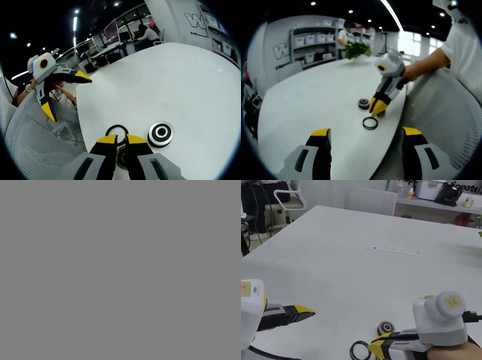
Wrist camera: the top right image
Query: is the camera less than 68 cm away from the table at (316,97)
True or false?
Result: true
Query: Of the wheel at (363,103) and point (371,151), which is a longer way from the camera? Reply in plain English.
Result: The wheel at (363,103) is further.
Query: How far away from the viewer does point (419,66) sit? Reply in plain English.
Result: Looks like 22.0 cm.
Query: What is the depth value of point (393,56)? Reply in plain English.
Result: 18.8 cm.
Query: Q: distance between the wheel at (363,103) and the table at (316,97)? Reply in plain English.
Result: Estimated: 23.1 cm.
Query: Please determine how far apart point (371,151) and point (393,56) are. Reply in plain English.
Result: That's roughly 24.7 cm.
